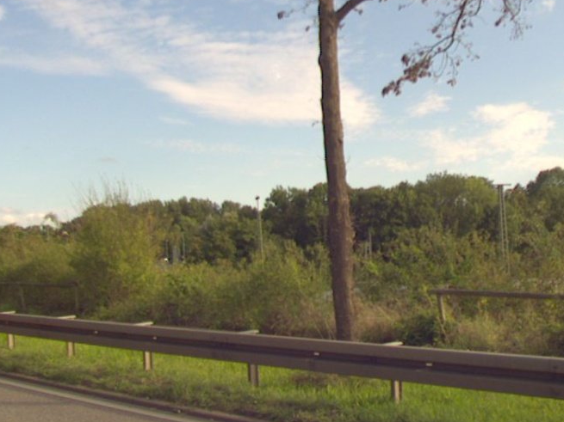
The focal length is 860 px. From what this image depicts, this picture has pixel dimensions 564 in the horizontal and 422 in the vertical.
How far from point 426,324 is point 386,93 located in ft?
11.5

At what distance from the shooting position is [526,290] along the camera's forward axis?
13475mm

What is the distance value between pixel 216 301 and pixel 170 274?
185 centimetres

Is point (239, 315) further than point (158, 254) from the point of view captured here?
No

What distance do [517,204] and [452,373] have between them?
6.83 metres

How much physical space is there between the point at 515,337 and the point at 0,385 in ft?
22.4

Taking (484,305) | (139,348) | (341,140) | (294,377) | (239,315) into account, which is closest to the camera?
(341,140)

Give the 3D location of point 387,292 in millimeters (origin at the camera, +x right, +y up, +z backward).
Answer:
(1744, -1308, -14029)

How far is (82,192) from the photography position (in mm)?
19181

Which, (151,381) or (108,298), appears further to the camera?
(108,298)

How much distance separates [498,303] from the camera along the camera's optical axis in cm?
1345

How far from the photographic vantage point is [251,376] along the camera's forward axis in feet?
32.2

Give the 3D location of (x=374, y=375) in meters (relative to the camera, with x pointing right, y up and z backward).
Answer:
(0.82, -1.39, -7.38)

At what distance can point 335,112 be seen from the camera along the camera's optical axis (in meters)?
8.88

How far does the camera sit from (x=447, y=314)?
38.9 ft

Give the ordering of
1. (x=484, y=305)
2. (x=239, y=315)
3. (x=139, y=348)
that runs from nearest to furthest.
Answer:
(x=139, y=348)
(x=484, y=305)
(x=239, y=315)

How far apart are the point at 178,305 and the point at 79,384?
6613mm

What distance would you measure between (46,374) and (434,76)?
612cm

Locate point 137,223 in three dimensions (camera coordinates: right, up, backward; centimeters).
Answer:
(-304, -27, -1849)

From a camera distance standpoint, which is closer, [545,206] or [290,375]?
[290,375]

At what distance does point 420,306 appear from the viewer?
13.0 metres

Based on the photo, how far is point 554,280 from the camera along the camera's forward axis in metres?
12.9

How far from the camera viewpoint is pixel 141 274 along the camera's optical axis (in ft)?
59.6
